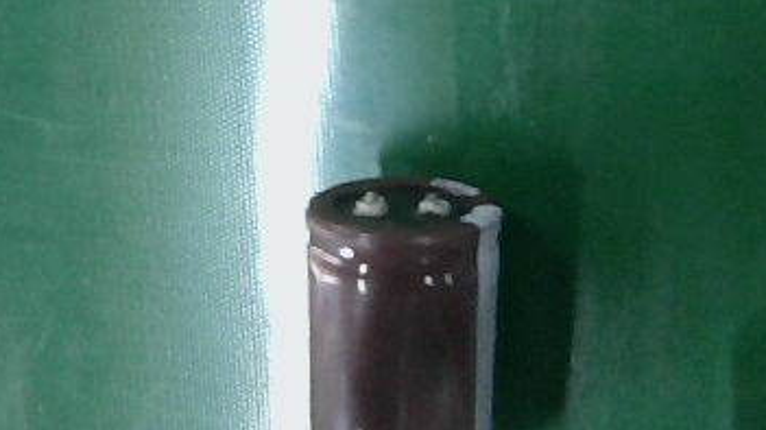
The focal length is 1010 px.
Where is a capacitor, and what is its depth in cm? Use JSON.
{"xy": [404, 249], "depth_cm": 14.8}
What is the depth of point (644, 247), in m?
0.16
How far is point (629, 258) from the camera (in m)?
0.17
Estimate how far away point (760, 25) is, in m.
0.15
